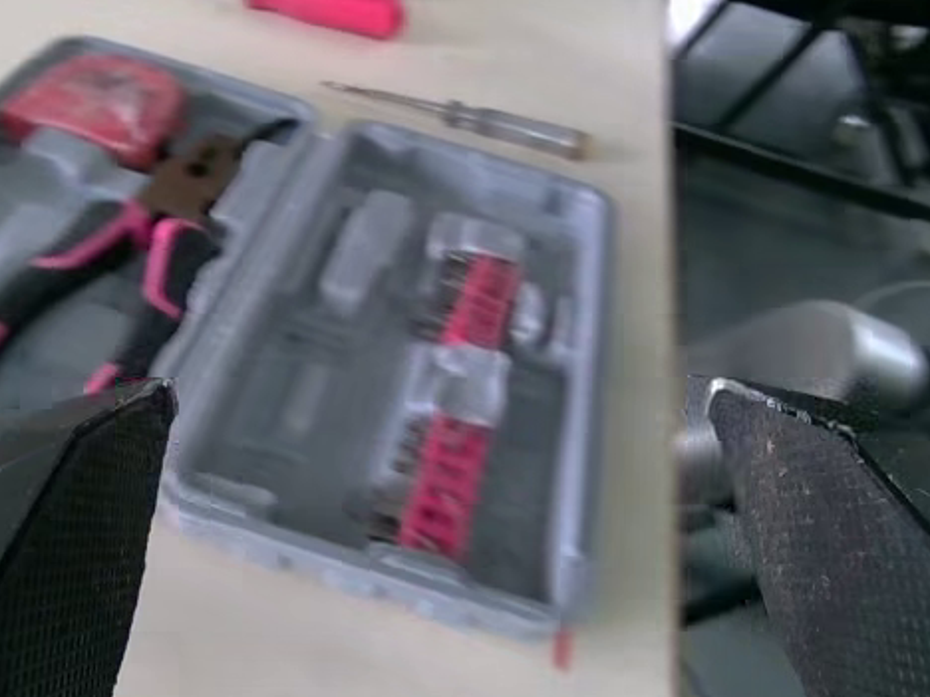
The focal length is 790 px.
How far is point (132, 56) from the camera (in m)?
0.332
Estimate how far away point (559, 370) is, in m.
0.269
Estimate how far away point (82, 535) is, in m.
0.073
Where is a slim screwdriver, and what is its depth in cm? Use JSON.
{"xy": [310, 0], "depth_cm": 41.5}
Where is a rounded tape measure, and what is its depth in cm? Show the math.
Position in the image: (104, 102)
Edges: (23, 87), (180, 124)
Apparent size = sqrt((180 - 23)^2 + (124 - 87)^2) = 161 px
Real size ≈ 6.2 cm
Depth = focal length * real size / apparent size = 790 * 6.2 / 161 = 30.4 cm
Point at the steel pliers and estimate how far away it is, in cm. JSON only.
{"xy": [165, 259], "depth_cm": 26.0}
